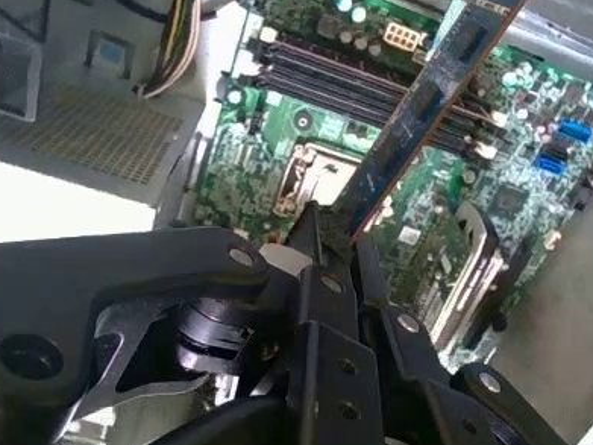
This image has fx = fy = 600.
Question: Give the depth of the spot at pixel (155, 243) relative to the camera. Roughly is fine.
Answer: 10 cm

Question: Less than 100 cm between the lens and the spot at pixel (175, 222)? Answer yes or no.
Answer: yes

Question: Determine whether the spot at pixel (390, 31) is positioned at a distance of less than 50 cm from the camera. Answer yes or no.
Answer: yes

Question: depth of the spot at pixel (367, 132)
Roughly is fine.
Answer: 38 cm

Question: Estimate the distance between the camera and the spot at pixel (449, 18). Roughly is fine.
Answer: 33 cm

